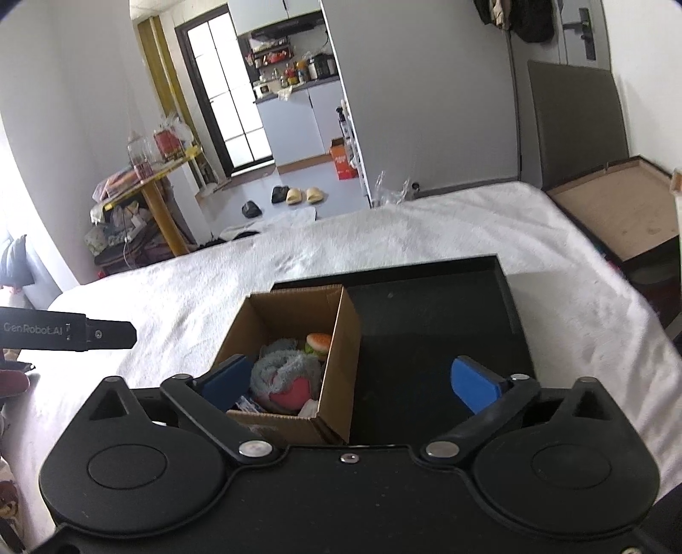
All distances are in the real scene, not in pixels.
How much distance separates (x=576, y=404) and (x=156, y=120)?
2.076 m

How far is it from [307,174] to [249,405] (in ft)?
8.092

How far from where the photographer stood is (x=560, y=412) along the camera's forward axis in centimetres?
6.2

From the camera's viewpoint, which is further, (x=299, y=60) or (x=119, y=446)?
(x=299, y=60)

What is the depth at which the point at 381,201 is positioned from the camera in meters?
1.622

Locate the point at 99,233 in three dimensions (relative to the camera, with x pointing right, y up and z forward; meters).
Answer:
(-1.379, 0.262, 1.328)

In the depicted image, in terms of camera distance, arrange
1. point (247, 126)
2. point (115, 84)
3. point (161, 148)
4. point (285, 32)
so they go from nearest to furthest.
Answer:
1. point (161, 148)
2. point (115, 84)
3. point (285, 32)
4. point (247, 126)

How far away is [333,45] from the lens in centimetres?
120.6

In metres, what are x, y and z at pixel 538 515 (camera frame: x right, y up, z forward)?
(0.031, -0.038, 0.034)

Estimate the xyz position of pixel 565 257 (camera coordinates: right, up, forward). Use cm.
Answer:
(38.6, 4.3, 47.4)

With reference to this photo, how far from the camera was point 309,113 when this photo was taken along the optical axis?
243.4 cm

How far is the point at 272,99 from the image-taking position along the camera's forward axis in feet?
7.675

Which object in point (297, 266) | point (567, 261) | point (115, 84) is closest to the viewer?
point (567, 261)

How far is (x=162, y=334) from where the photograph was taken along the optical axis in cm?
60.3

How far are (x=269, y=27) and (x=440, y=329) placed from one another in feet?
9.430

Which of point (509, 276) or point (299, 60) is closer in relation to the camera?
point (509, 276)

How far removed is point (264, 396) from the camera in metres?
0.345

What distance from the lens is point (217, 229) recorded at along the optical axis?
7.037 feet

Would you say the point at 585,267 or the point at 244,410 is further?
the point at 585,267

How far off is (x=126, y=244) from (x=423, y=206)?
1383 mm

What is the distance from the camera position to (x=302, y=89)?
2302mm

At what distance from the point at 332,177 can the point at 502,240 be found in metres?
1.984

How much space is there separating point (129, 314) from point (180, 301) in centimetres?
19.2
